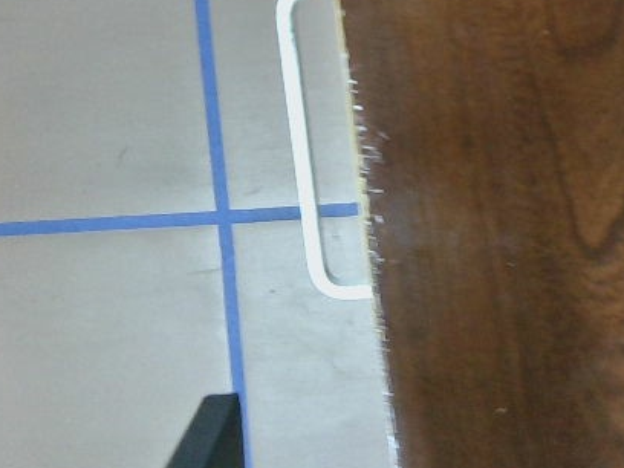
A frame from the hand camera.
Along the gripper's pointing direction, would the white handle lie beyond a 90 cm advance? No
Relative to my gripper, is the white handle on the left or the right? From what I can see, left.
